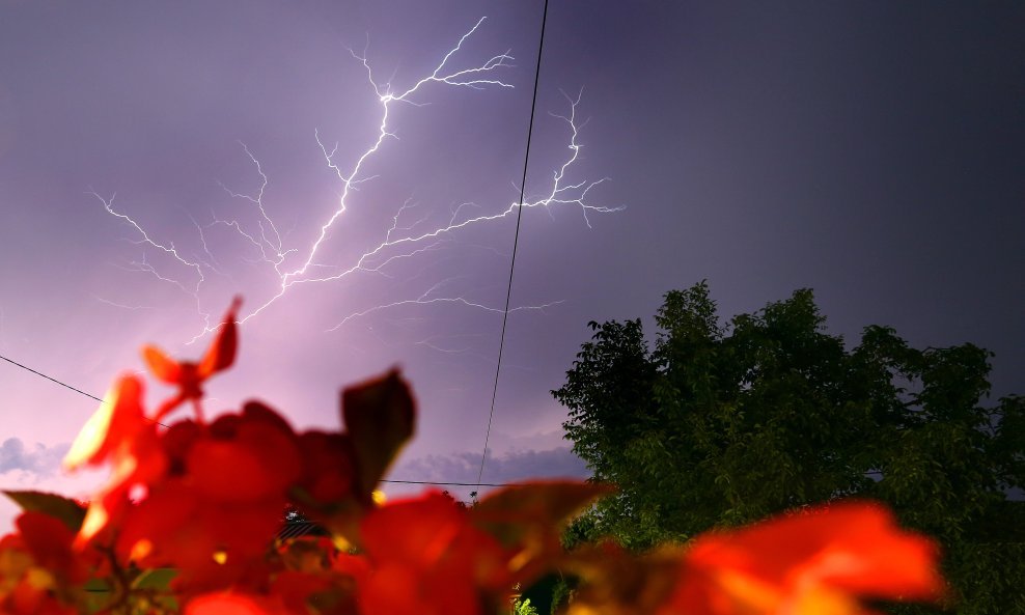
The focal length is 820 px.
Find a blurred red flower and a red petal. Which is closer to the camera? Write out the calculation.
Blurred red flower: pixel (195, 370), depth: about 19.8 cm
Red petal: pixel (109, 424), depth: about 17.7 cm
Depths: 17.7 < 19.8
Answer: red petal
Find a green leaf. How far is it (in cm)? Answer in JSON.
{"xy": [378, 425], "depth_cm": 17.3}
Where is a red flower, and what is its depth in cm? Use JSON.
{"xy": [807, 565], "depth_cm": 12.3}
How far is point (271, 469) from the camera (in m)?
0.17
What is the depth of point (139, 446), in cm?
17.7
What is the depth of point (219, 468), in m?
0.17
